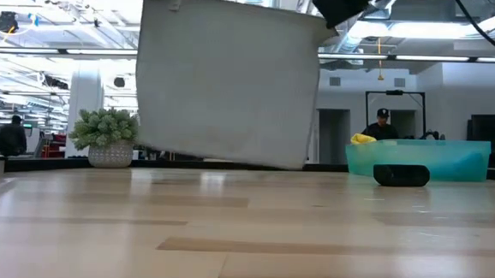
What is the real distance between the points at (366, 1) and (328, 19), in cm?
8.6
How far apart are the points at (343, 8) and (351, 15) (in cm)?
6.1
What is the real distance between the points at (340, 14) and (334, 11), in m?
0.011
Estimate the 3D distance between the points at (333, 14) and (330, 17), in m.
0.009
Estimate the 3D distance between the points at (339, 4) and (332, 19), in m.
0.027
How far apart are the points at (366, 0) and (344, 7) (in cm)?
5.8
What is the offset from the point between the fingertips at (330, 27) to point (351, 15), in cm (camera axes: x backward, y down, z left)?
7.1, 0.3, -2.4
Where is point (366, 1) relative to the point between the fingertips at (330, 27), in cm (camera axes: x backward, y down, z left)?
9.7, -1.3, -4.2
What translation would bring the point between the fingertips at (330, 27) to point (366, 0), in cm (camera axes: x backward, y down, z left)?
9.7, -1.5, -4.3
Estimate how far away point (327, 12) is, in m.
0.488
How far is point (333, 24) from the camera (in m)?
0.494
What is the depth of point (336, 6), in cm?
48.0
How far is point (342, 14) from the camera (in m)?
0.486
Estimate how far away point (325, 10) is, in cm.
49.0
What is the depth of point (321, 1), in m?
0.485
